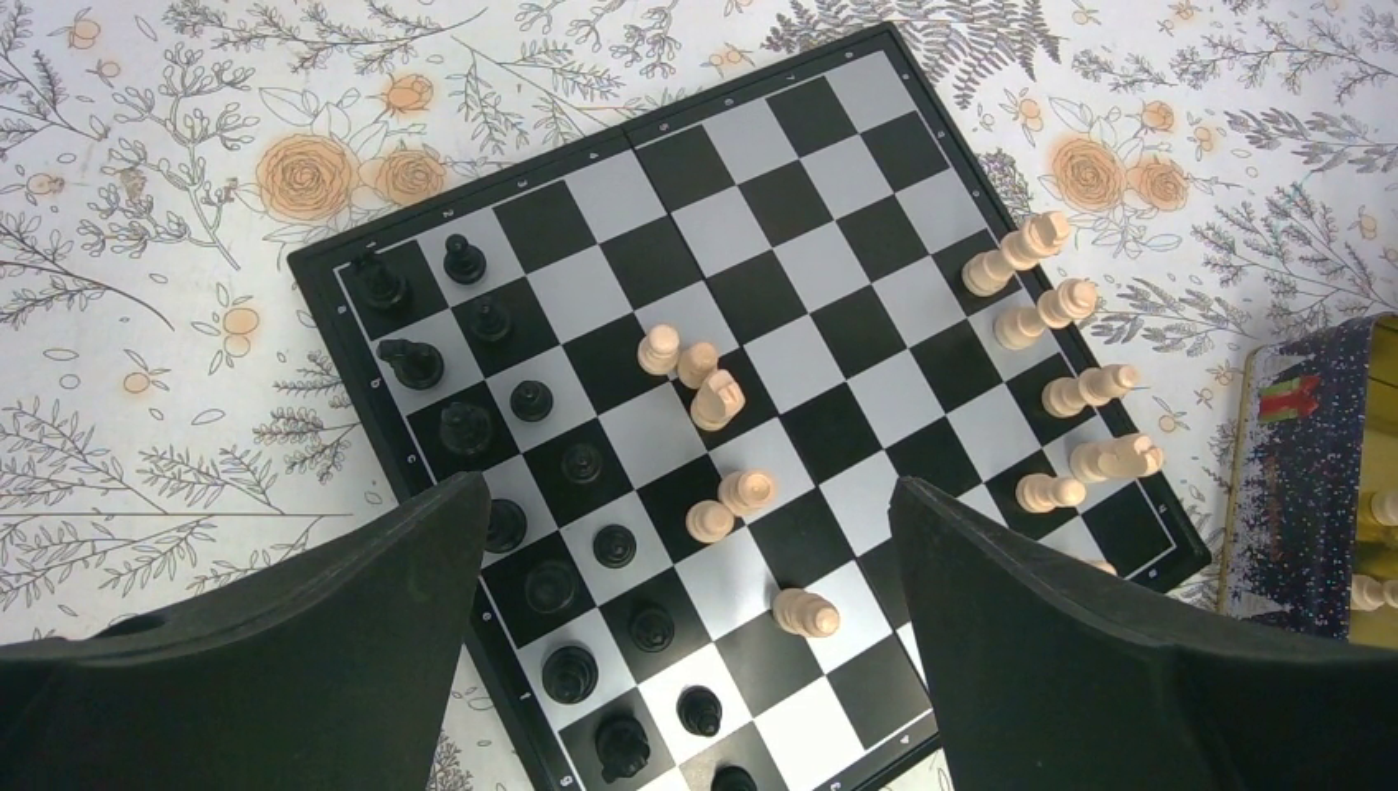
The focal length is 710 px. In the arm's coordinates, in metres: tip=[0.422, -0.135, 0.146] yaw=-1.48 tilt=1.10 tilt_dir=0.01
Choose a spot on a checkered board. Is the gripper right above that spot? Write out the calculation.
Checkered board: pixel (769, 221)
Where the gripper would land: (645, 523)
Gap right in the picture ≈ 0.050 m
Gap up in the picture ≈ 0.126 m
Picture right, in the arm's axes = (cos(yaw), sin(yaw)) = (cos(-1.48), sin(-1.48)) = (0.091, -0.996)
Picture up, in the arm's axes = (-sin(yaw), cos(yaw)) = (0.996, 0.091)
Move = gap right · picture right + gap up · picture up = 0.050 · (0.091, -0.996) + 0.126 · (0.996, 0.091) = (0.130, -0.038) m
Target = tip + move = (0.422, -0.135) + (0.130, -0.038) = (0.552, -0.173) m
Length of the move = √(0.130² + (-0.038)²) = 0.135 m
Lined up (within 0.02 m)? 0.135 ≥ 0.02, so no
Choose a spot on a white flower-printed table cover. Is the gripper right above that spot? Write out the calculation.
White flower-printed table cover: pixel (225, 124)
Where the gripper would land: (645, 523)
Gap right in the picture ≈ -0.175 m
Gap up in the picture ≈ 0.161 m
Picture right, in the arm's axes = (cos(yaw), sin(yaw)) = (cos(-1.48), sin(-1.48)) = (0.091, -0.996)
Picture up, in the arm's axes = (-sin(yaw), cos(yaw)) = (0.996, 0.091)
Move = gap right · picture right + gap up · picture up = -0.175 · (0.091, -0.996) + 0.161 · (0.996, 0.091) = (0.144, 0.189) m
Target = tip + move = (0.422, -0.135) + (0.144, 0.189) = (0.566, 0.054) m
Length of the move = √(0.144² + 0.189²) = 0.238 m
Lined up (within 0.02 m)? 0.238 ≥ 0.02, so no
